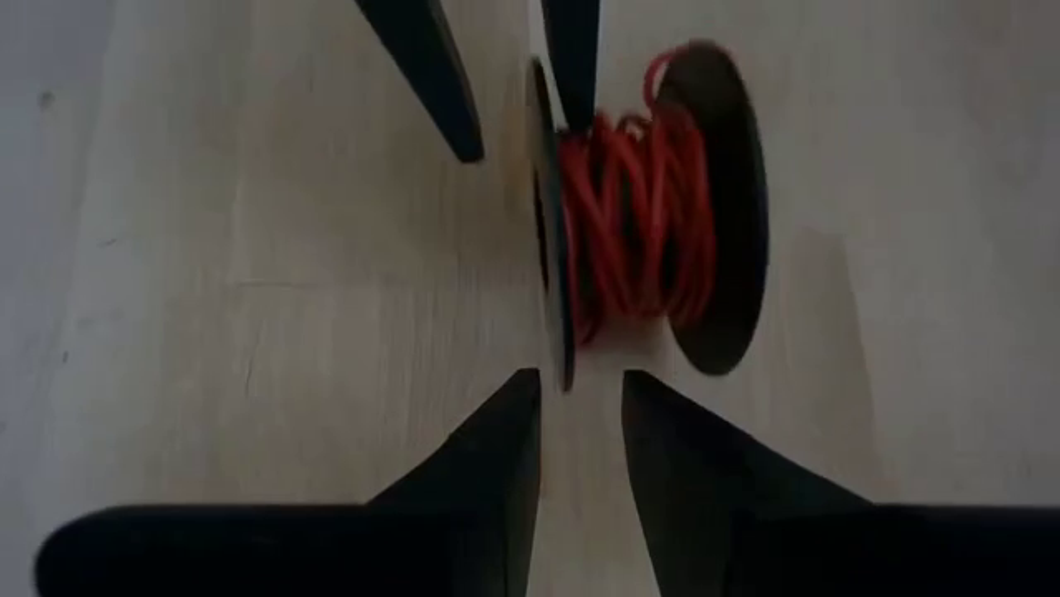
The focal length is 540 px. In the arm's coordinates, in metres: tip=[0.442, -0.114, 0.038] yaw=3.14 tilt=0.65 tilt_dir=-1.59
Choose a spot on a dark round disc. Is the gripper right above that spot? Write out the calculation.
Dark round disc: pixel (737, 307)
Going straight down, the gripper lands at: (572, 411)
Offset right in the image: about 0.029 m
Offset up in the image: about 0.014 m
Image right, in the arm's axes = (cos(yaw), sin(yaw)) = (cos(3.14), sin(3.14)) = (-1.000, 0.002)
Image up, in the arm's axes = (-sin(yaw), cos(yaw)) = (-0.002, -1.000)
Move = offset right * image right + offset up * image up = 0.029 * (-1.000, 0.002) + 0.014 * (-0.002, -1.000) = (-0.029, -0.014) m
New position = tip + move = (0.442, -0.114) + (-0.029, -0.014) = (0.413, -0.128) m
Distance to move = sqrt((-0.029)^2 + (-0.014)^2) = 0.032 m
Lined up (within 0.02 m)? 0.032 >= 0.02, so no
